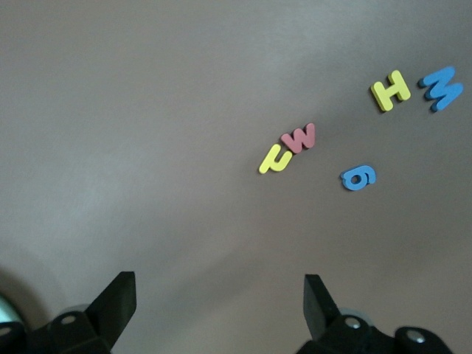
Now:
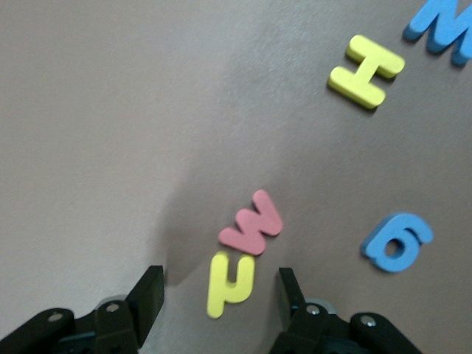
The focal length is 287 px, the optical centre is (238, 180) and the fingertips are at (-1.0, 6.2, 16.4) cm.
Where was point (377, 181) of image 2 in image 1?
[365, 146]
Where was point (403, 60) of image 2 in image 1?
[410, 94]
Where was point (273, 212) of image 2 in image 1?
[313, 137]
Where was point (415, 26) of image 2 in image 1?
[425, 80]
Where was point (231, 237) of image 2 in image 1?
[287, 139]
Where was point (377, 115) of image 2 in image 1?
[383, 115]
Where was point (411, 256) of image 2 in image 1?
[361, 185]
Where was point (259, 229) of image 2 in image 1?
[302, 142]
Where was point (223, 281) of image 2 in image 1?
[273, 157]
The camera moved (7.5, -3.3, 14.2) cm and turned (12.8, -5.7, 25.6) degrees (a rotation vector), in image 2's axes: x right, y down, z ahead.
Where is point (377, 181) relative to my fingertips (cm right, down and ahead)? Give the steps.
Match in image 1: (365, 146)
Lens distortion: small
Corrected for the turn = (365, 146) rotated by (-12.8, 5.7, -25.6) degrees = (382, 149)
Parallax in y = 149 − 181 = -32 px
Pixels from centre = 149 − 180 = -31 px
Depth = (focal length × move down − pixels from centre × move ahead) ÷ parallax = (287 × (-3.3) − (-31) × 14.2) ÷ (-32) = (-947.1 − (-440.2)) ÷ (-32) = -506.9 ÷ (-32) = 15.8 cm
Right of the camera = (x − centre x) × depth ÷ focal length = (377 − 238) × 15.8 ÷ 287 = 7.7 cm
Down from the camera = (y − centre y) × depth ÷ focal length = (181 − 180) × 15.8 ÷ 287 = 0.1 cm
Offset = (right, down, depth) − fingertips = (7.7, 0.1, 15.8) − (-1.0, 6.2, 16.4) = (8.7, -6.1, -0.6) cm
Between the fingers? no
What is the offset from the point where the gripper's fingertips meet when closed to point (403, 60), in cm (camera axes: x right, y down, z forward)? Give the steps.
Match in image 1: (410, 94)
Lens distortion: small
Corrected for the turn = (410, 94) rotated by (-12.8, 5.7, -25.6) degrees = (396, 85)
Parallax in y = 85 − 60 = 25 px
Pixels from centre = 85 − 180 = -95 px
Depth = (focal length × move down − pixels from centre × move ahead) ÷ parallax = (287 × (-3.3) − (-95) × 14.2) ÷ 25 = (-947.1 − (-1349)) ÷ 25 = 401.9 ÷ 25 = 16.1 cm
Right of the camera ≈ 9.4 cm
Down from the camera ≈ -6.8 cm
Offset = (right, down, depth) − fingertips = (9.4, -6.8, 16.1) − (-1.0, 6.2, 16.4) = (10.4, -13.0, -0.3) cm
Between the fingers? no
